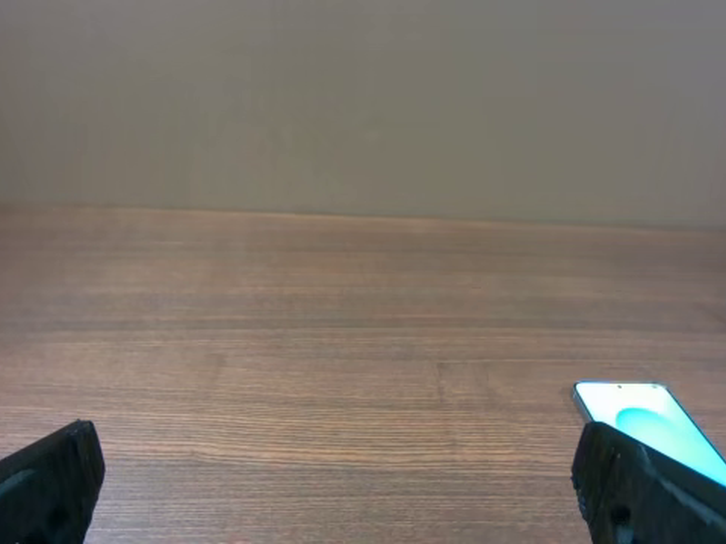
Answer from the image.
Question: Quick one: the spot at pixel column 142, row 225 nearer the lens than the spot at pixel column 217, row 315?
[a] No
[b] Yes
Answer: [a]

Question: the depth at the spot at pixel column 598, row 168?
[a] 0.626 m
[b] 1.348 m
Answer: [a]

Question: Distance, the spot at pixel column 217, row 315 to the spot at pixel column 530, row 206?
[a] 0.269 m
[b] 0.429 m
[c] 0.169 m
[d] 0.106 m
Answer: [b]

